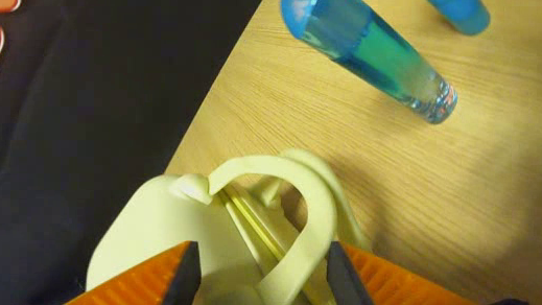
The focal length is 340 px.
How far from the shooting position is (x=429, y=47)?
0.710 ft

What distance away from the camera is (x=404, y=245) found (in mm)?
185

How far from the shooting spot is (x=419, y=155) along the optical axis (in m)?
0.20

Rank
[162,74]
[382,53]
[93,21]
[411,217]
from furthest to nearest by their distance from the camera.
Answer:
[162,74] → [93,21] → [411,217] → [382,53]

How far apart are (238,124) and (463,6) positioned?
0.32 m

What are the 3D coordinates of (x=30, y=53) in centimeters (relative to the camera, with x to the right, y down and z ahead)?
(-37.0, -15.5, 38.7)

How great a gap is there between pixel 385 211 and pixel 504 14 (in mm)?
174

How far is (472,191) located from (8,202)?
2.220ft

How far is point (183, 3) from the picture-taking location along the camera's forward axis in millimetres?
468

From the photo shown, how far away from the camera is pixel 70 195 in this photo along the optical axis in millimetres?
528

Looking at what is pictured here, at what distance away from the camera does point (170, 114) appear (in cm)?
55.6

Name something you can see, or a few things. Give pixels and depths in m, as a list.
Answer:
- blue-green bottle (371, 51): 0.138 m

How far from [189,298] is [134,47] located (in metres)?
0.47

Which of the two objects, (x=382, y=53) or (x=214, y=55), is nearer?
(x=382, y=53)

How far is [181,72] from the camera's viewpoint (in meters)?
0.53

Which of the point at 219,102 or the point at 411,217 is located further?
the point at 219,102

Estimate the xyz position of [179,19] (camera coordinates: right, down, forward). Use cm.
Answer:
(-15.0, -24.0, 47.8)

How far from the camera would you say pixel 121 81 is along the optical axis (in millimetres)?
485
